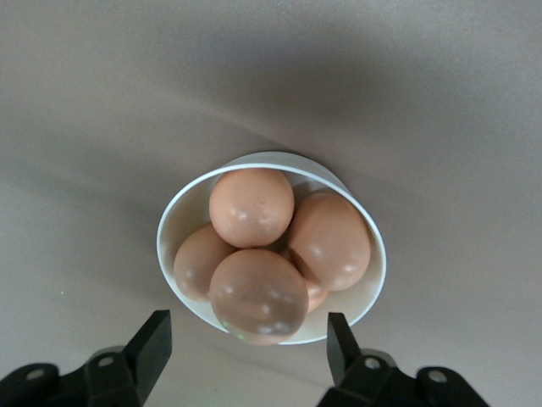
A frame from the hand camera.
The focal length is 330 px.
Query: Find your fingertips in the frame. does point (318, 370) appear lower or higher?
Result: Point (318, 370) is lower in the frame.
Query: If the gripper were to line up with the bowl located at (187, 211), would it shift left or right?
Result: Left, no doubt.
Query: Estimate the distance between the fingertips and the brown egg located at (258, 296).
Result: About 31 millimeters straight-line.
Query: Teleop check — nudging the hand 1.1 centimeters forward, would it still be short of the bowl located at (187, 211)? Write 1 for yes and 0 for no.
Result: 1
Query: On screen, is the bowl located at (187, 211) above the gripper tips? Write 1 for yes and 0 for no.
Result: 1.
